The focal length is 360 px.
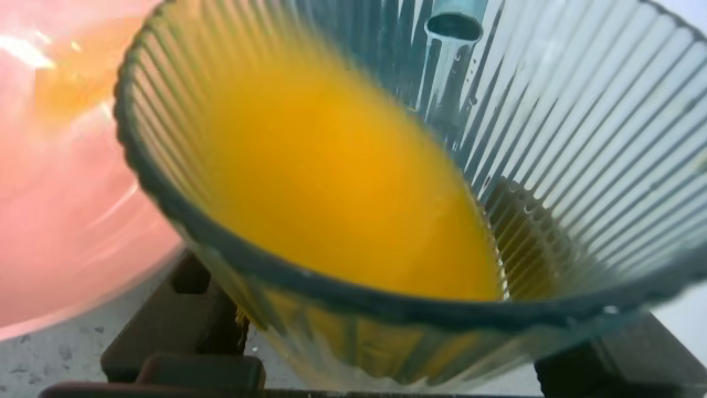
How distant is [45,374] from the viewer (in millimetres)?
130

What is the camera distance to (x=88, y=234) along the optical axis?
4.99 inches

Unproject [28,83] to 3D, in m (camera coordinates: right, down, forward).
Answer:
(-0.125, -0.046, 0.138)

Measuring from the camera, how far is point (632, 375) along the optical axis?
0.064 metres

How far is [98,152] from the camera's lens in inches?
5.56

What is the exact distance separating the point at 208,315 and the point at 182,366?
0.013 m

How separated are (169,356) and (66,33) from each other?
0.475 ft

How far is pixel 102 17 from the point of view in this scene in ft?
0.459

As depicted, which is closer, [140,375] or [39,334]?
[140,375]

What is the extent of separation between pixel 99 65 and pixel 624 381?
19.1cm

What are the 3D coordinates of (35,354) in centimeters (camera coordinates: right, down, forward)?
(-11.5, 5.5, 13.0)

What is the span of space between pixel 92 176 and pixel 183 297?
0.095 meters

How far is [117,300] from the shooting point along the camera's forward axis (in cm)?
15.3

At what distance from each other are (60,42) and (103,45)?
0.050 feet

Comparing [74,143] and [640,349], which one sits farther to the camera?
[74,143]

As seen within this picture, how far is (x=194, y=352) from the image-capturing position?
6.6 centimetres

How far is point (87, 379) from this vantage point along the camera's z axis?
138 mm

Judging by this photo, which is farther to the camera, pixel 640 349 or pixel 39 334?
pixel 39 334

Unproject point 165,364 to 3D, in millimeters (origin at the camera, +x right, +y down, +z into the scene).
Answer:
(-32, 28, 61)

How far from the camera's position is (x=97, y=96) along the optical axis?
0.469 ft
